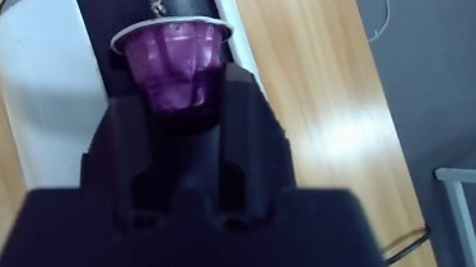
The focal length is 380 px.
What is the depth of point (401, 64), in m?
1.612
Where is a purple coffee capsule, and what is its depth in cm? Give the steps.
Location: (172, 54)
Opposite edges: (171, 18), (171, 116)
Apparent span = 116 - 18 = 98 px
Actual span ≈ 2.8 cm
Distance = focal length × actual span / apparent span = 380 × 2.8 / 98 = 10.9 cm
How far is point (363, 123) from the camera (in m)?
0.458
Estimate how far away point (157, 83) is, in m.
0.107
